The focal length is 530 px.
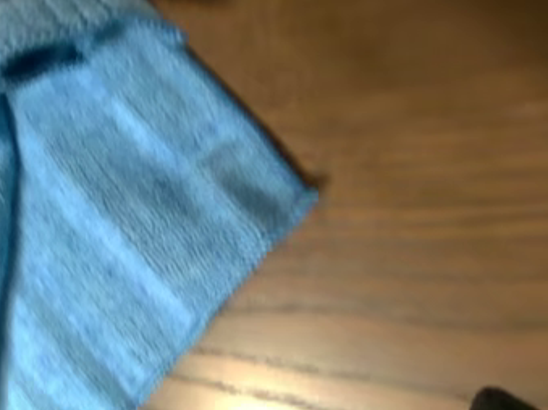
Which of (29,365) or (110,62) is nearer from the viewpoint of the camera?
(110,62)

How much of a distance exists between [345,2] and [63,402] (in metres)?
0.206

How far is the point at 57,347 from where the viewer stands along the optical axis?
0.227 metres

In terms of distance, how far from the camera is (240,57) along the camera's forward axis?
0.198 metres

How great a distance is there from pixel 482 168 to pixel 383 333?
65 mm

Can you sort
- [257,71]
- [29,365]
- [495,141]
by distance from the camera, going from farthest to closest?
[29,365], [257,71], [495,141]

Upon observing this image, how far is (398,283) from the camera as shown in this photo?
7.38 inches

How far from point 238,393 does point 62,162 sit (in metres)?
0.122

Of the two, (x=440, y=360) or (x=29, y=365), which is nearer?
(x=440, y=360)

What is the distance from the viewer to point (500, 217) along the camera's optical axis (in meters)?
0.177

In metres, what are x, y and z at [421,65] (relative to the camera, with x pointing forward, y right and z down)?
(0.181, 0.047, -0.046)

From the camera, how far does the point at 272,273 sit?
0.657 ft

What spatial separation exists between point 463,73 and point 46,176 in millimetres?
168

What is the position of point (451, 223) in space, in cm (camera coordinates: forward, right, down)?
(18.1, 5.8, 0.6)

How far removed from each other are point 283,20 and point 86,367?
0.167m

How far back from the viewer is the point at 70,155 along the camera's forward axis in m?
0.216

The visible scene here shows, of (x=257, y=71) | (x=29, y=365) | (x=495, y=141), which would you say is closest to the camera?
(x=495, y=141)

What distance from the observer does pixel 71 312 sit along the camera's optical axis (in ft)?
0.734

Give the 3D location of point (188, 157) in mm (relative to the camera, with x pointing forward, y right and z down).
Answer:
(204, -34, -19)

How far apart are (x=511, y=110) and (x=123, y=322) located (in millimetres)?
164

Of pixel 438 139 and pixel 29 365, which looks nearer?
pixel 438 139

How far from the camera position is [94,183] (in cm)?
21.4

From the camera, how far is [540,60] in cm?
17.1
